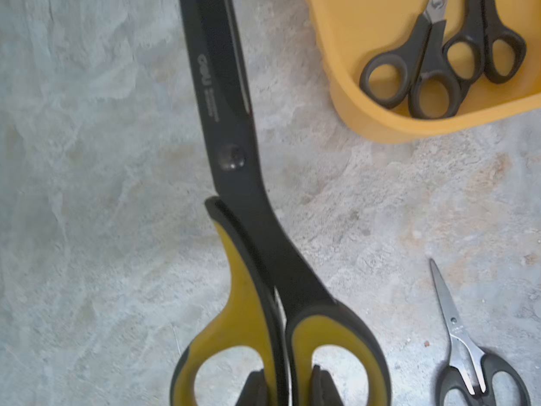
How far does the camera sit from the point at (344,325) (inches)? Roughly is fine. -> around 4 in
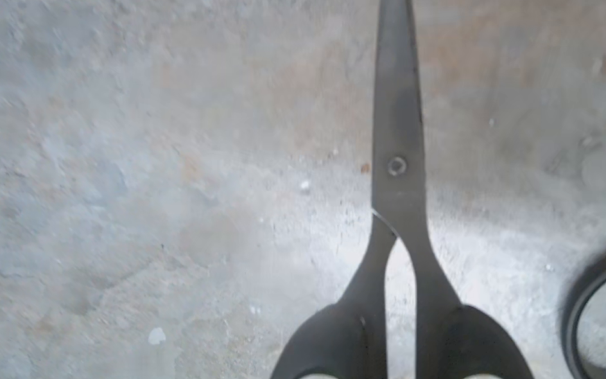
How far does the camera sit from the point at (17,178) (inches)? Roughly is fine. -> around 8 in
